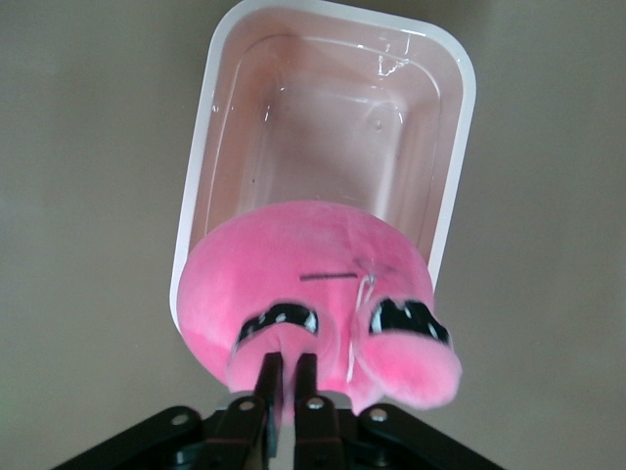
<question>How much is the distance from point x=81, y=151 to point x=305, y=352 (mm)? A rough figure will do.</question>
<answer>443 millimetres</answer>
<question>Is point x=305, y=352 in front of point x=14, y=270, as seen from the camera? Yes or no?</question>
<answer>Yes</answer>
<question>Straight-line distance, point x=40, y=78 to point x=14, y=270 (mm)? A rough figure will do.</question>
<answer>240 millimetres</answer>
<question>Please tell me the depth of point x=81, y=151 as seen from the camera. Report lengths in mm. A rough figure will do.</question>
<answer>462 millimetres</answer>
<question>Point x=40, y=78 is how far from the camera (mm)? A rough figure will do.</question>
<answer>453 millimetres</answer>
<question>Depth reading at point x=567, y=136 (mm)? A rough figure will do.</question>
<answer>469 millimetres</answer>
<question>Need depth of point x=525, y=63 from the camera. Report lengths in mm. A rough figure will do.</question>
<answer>460 millimetres</answer>
